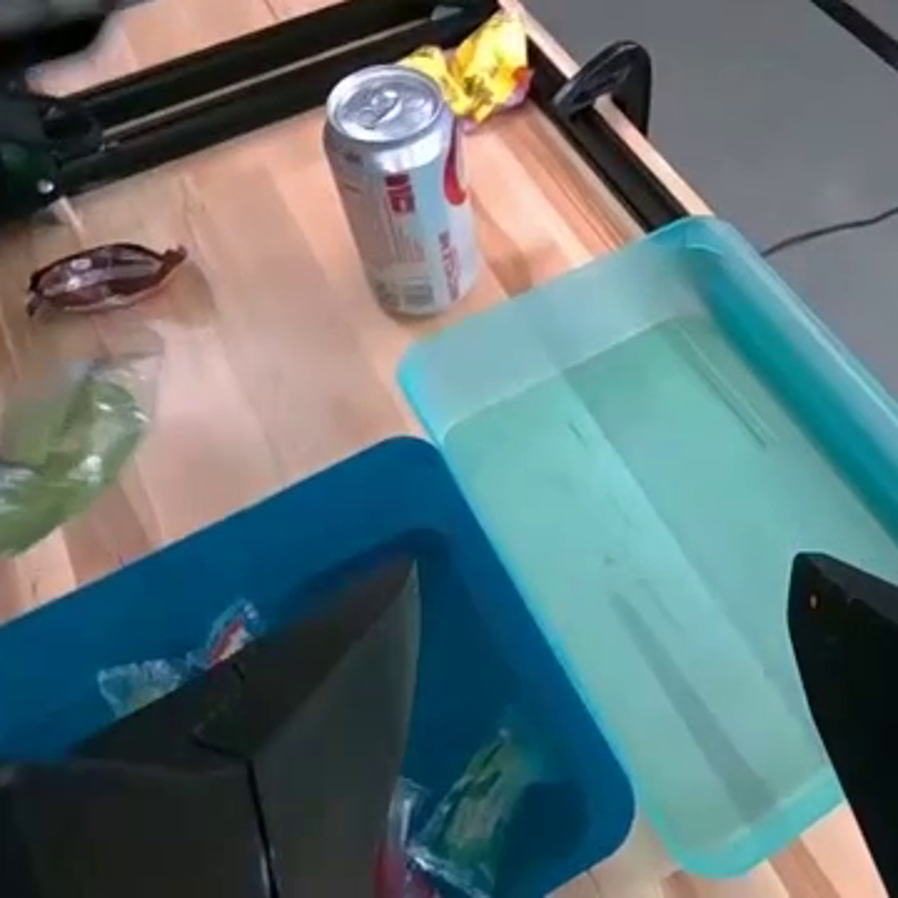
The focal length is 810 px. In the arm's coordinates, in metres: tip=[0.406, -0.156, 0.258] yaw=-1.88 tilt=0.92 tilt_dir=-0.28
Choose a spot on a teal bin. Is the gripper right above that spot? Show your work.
Teal bin: pixel (774, 550)
Spot straight below the gripper: (591, 826)
Offset right in the image ~ 0.093 m
Offset up in the image ~ 0.125 m
Image right, in the arm's axes = (cos(yaw), sin(yaw)) = (cos(-1.88), sin(-1.88)) = (-0.304, -0.953)
Image up, in the arm's axes = (-sin(yaw), cos(yaw)) = (0.953, -0.304)
Move = offset right * image right + offset up * image up = 0.093 * (-0.304, -0.953) + 0.125 * (0.953, -0.304) = (0.091, -0.127) m
New position = tip + move = (0.406, -0.156) + (0.091, -0.127) = (0.497, -0.283) m
Length of the move = sqrt(0.091**2 + (-0.127)**2) = 0.156 m
Lined up (within 0.02 m)? 0.156 >= 0.02, so no
